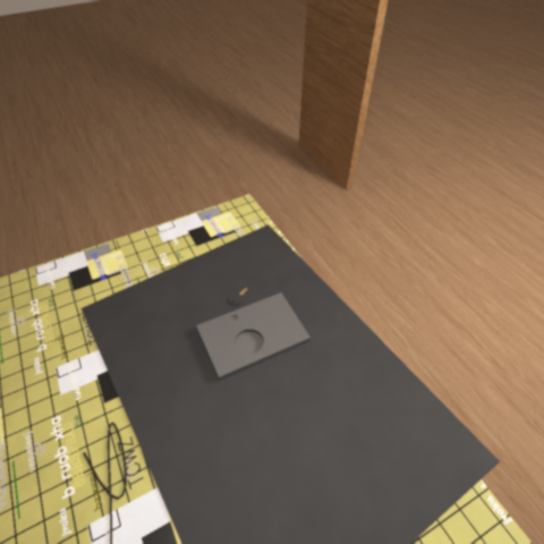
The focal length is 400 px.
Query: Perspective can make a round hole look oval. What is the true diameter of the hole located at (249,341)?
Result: 5.0 centimeters
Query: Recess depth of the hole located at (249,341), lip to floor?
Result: 0.9 centimeters
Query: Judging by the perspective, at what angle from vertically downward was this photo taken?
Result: 41°
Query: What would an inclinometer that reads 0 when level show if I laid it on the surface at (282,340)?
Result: 0°
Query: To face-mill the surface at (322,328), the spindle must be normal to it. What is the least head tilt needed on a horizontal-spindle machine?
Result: 90°
